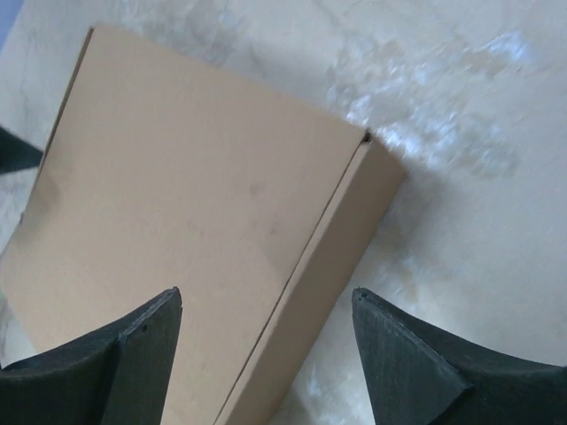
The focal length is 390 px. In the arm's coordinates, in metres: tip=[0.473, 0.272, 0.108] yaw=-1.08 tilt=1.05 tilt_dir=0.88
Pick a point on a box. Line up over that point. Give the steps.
Box: at (213, 190)
Where the gripper would land: (319, 282)
Offset right in the image ≈ -0.057 m
Offset up in the image ≈ 0.049 m
Image right, in the arm's axes = (cos(yaw), sin(yaw)) = (cos(-1.08), sin(-1.08)) = (0.471, -0.882)
Image up, in the arm's axes = (-sin(yaw), cos(yaw)) = (0.882, 0.471)
Move = offset right × image right + offset up × image up = -0.057 × (0.471, -0.882) + 0.049 × (0.882, 0.471) = (0.016, 0.073) m
Goal = tip + move = (0.473, 0.272) + (0.016, 0.073) = (0.489, 0.345) m
Distance to move = √(0.016² + 0.073²) = 0.075 m
Lined up before moving (within 0.02 m)? 0.075 ≥ 0.02, so no
